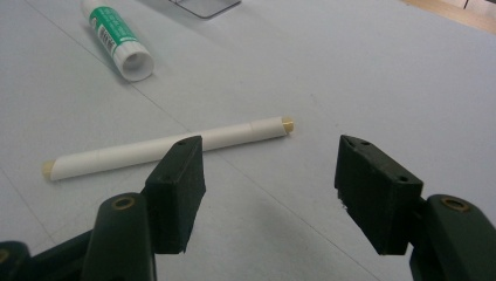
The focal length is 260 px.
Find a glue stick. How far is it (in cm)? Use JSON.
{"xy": [133, 61], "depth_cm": 18.1}
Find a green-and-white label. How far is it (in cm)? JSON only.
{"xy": [114, 32], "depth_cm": 18.8}
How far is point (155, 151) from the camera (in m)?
0.15
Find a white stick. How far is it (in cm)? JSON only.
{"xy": [88, 162], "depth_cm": 14.0}
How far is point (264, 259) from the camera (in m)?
0.13
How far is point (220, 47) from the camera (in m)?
0.23
